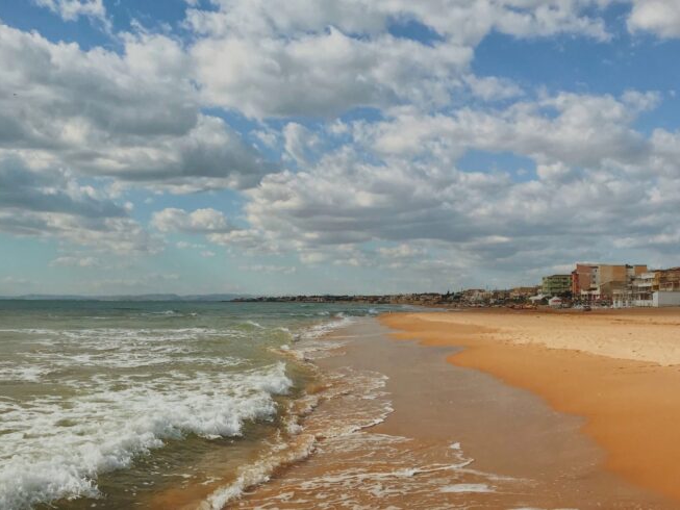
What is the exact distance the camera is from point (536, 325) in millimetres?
40573

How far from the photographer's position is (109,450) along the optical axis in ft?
28.1

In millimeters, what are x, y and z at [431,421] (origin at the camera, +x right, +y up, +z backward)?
(1770, -3215, -10953)

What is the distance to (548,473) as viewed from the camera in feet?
24.3

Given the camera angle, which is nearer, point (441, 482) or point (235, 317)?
point (441, 482)

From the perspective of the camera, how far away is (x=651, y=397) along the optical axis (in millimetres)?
11270

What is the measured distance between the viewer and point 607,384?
13223 mm

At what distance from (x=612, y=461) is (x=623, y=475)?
0.58 meters

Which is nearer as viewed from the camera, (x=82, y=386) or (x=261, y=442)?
(x=261, y=442)

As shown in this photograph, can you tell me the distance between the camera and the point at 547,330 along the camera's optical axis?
108 feet

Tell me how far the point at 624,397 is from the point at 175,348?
19.0 meters

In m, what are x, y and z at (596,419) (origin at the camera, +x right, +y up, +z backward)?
(4.57, -2.95, -10.11)

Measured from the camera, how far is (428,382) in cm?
1577

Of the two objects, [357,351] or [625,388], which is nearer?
[625,388]

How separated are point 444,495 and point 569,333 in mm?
24760

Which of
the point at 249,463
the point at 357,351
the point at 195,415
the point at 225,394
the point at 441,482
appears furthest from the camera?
the point at 357,351

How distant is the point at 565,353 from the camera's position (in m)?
19.9

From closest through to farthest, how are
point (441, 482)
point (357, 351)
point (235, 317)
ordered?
1. point (441, 482)
2. point (357, 351)
3. point (235, 317)

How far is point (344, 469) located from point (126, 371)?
1172 cm

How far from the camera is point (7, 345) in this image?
85.5ft

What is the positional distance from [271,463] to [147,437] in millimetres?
2336

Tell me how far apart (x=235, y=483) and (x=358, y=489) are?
168cm

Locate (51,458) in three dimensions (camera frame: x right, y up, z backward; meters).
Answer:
(-4.15, -2.94, -8.16)
